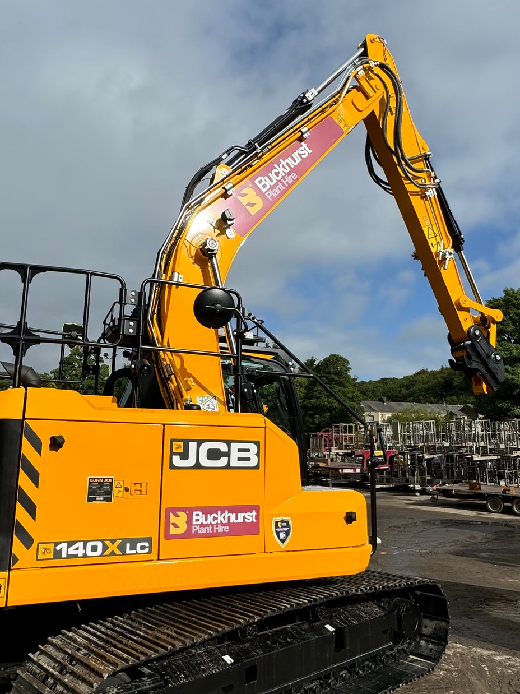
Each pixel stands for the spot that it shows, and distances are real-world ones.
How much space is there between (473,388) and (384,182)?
10.2 feet

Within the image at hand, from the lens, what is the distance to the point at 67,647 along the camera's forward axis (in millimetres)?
3596

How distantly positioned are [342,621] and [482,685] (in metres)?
1.66

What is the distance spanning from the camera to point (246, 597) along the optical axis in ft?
14.7

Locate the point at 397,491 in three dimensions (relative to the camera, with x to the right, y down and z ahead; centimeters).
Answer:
(621, 658, 2829)

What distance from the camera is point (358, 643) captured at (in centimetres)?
505

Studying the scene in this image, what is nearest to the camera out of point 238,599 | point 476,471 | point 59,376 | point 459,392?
point 238,599

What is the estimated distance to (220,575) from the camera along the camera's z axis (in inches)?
168

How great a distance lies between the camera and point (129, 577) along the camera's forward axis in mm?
3900

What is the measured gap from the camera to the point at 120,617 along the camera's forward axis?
4.04 m

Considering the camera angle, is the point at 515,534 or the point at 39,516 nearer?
the point at 39,516

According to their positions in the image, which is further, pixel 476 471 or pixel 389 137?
pixel 476 471

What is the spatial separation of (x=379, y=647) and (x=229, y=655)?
6.17 feet

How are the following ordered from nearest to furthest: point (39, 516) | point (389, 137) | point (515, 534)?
point (39, 516), point (389, 137), point (515, 534)

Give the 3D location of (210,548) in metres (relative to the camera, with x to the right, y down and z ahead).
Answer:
(-0.34, 1.37, 4.23)

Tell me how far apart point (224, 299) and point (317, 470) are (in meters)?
1.84

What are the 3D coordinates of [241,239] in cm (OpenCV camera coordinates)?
(-19, -105, 623)

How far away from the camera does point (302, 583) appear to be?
4952mm

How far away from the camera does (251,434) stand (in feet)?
14.6

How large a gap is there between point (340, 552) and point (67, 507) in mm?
2287

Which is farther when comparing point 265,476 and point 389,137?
point 389,137

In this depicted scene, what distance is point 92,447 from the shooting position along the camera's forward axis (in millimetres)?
3834

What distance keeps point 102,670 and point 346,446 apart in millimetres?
25753
